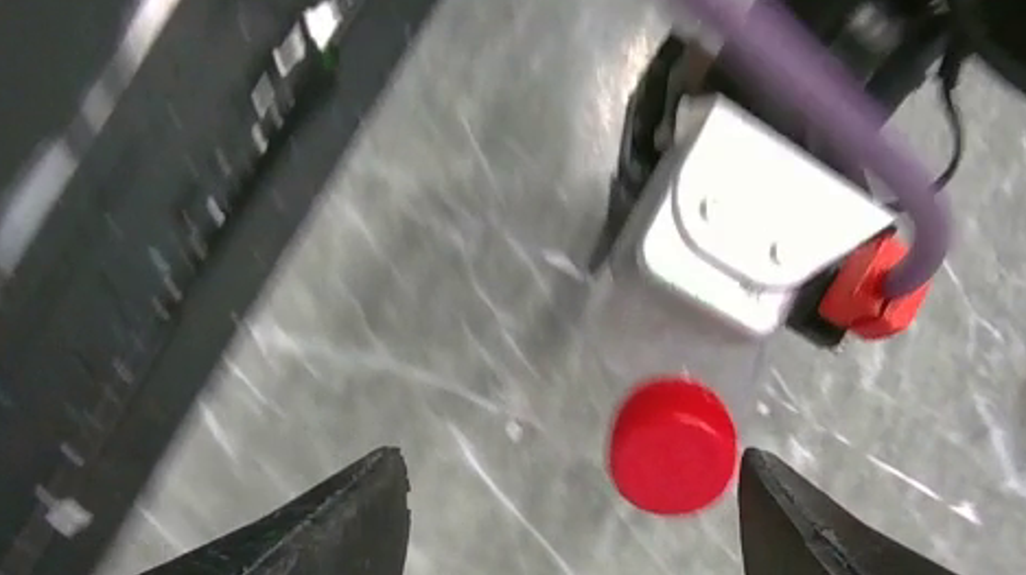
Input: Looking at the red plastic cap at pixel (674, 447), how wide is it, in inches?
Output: 1.2 in
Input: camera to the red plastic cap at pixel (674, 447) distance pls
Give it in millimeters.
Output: 198 mm
